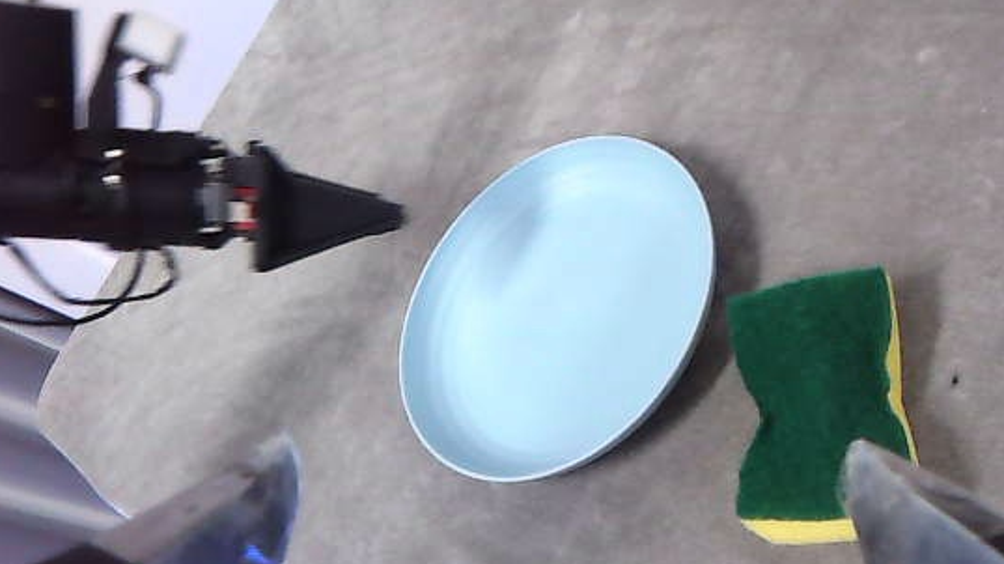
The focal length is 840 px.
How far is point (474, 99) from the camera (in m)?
0.607
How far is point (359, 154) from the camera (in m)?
0.664
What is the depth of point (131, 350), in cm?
73.6
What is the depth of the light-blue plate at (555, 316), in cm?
43.7
